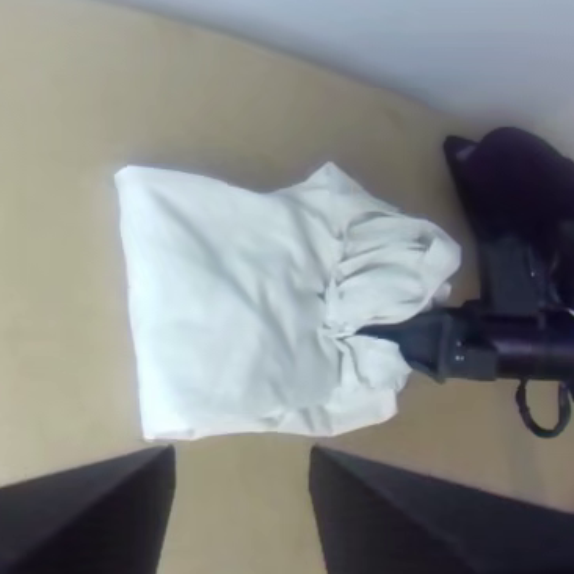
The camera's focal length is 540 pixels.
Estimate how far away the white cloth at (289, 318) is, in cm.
40.7
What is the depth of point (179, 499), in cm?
32.0
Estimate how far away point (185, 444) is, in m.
0.336
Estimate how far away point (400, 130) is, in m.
0.647
